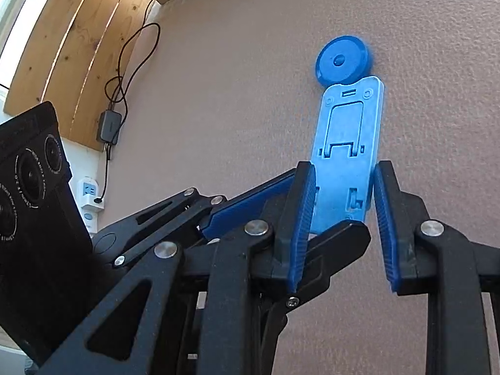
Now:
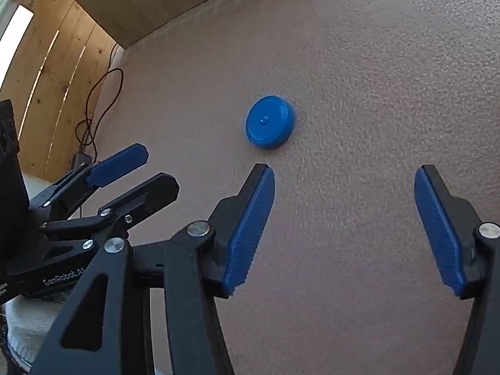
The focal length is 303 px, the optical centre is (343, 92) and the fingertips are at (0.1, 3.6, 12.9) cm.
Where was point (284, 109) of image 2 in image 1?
[361, 51]
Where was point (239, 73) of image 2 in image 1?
[304, 17]
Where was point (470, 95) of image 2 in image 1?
out of view
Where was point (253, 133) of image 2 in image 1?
[325, 75]
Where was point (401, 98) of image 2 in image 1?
[493, 42]
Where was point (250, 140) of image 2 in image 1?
[322, 83]
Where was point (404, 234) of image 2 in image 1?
out of view
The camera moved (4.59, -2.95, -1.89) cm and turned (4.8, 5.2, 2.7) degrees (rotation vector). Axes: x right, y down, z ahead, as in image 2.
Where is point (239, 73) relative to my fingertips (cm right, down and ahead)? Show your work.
Match in image 1: (304, 17)
Lens distortion: too large to triangulate
Estimated depth ≈ 33.7 cm
Right of the camera ≈ -12.0 cm
Down from the camera ≈ -2.2 cm
Offset = (right, down, depth) - fingertips = (-12.0, -2.2, 33.7) - (0.1, 3.6, 12.9) = (-12.1, -5.8, 20.8) cm
Is that point where the fingertips would close? no
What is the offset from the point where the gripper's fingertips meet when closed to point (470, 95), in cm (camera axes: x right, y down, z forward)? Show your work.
Match in image 1: out of view, so can't triangulate
Estimated depth ≈ 21.1 cm
Right of the camera ≈ 9.5 cm
Down from the camera ≈ 0.2 cm
Offset = (right, down, depth) - fingertips = (9.5, 0.2, 21.1) - (0.1, 3.6, 12.9) = (9.4, -3.4, 8.2) cm
Is that point where the fingertips would close? no
